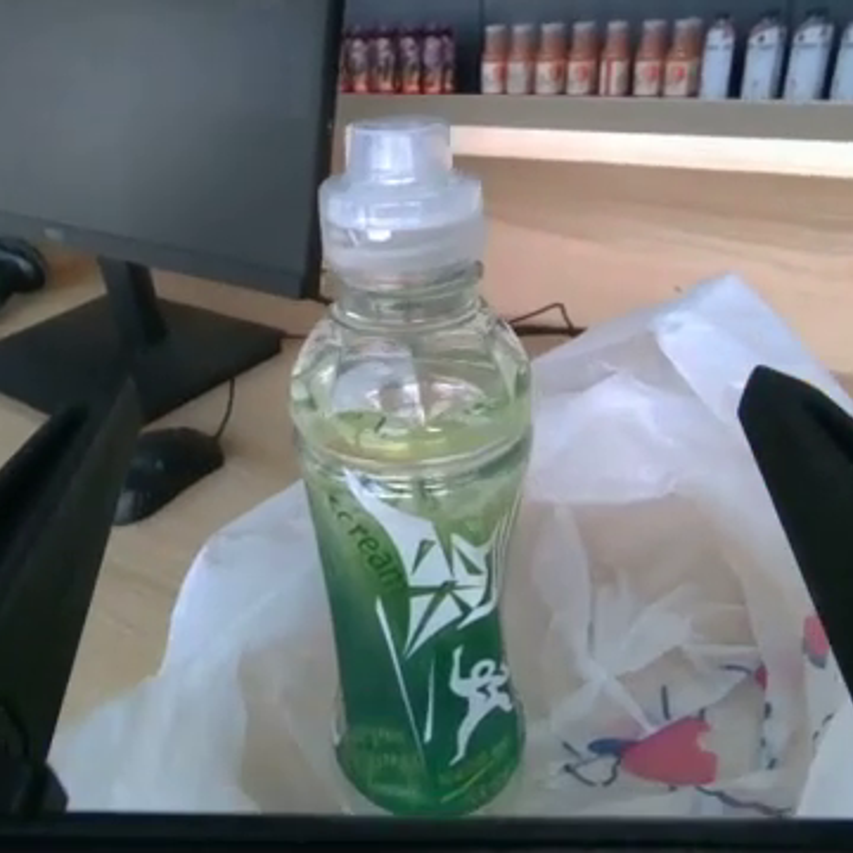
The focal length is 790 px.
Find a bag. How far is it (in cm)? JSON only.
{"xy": [676, 591], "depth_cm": 34.0}
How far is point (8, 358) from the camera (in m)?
0.616
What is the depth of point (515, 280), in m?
0.618
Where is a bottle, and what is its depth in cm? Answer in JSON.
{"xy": [411, 475], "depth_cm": 18.3}
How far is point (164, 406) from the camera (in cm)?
54.4
